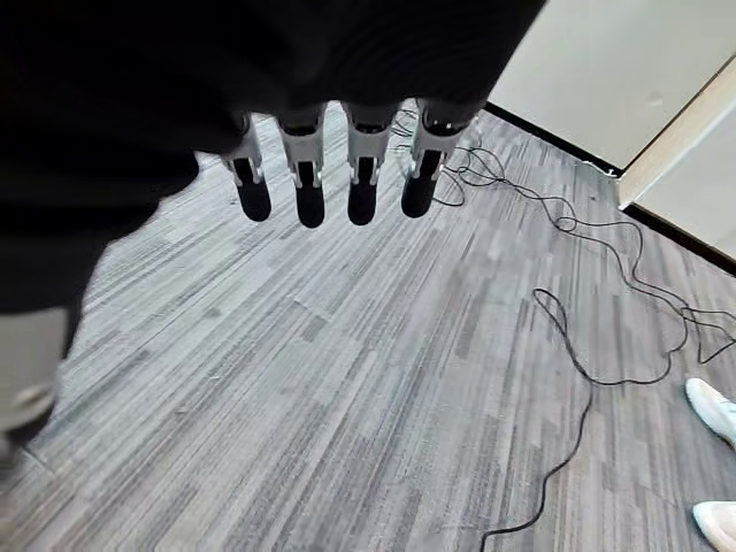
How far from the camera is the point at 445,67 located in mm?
64

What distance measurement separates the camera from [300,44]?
0.182 feet

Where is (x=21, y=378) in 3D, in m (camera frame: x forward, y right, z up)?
(0.170, -0.160, -0.039)

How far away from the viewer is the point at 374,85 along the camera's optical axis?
0.066 metres

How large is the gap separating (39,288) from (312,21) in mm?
135

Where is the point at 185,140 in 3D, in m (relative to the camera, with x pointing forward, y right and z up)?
(0.069, -0.033, 0.030)

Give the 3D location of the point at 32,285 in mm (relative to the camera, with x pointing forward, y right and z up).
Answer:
(124, -113, 4)

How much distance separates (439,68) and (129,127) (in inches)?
3.15

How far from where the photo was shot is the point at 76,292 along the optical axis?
0.475ft

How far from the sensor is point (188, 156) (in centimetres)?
11.3

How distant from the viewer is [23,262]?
0.112 metres

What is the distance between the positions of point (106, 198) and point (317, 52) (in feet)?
0.283

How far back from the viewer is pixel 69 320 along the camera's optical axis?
16.2 centimetres

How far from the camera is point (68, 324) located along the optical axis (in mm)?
164

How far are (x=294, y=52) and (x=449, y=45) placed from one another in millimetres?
26

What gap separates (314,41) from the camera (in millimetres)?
55

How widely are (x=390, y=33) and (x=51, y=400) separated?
30.0 cm
